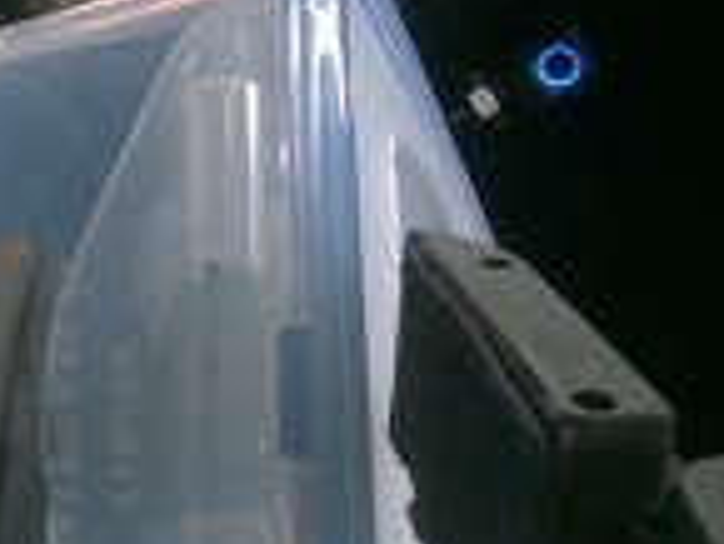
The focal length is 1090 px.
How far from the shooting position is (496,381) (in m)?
0.088

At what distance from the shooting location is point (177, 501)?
10.6 cm

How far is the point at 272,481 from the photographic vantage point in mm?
102

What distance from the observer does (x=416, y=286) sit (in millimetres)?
107

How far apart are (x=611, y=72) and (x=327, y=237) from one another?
1333mm

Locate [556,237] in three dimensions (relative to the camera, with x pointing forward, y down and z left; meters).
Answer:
(1.363, -0.042, -0.219)

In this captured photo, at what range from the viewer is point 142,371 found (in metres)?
0.111

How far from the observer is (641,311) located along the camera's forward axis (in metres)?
1.310

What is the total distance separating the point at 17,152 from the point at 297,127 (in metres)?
0.062

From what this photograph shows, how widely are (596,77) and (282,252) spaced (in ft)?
4.385

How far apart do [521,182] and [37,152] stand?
1.262m

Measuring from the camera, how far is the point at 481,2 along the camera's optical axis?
1371 millimetres

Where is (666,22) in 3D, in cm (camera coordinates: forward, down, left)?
(137.4, -29.4, -34.5)

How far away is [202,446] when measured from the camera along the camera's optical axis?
0.106 metres

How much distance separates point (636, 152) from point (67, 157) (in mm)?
1257

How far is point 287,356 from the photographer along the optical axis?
0.337 feet

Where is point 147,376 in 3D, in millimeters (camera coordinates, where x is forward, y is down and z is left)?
(110, 11, 22)
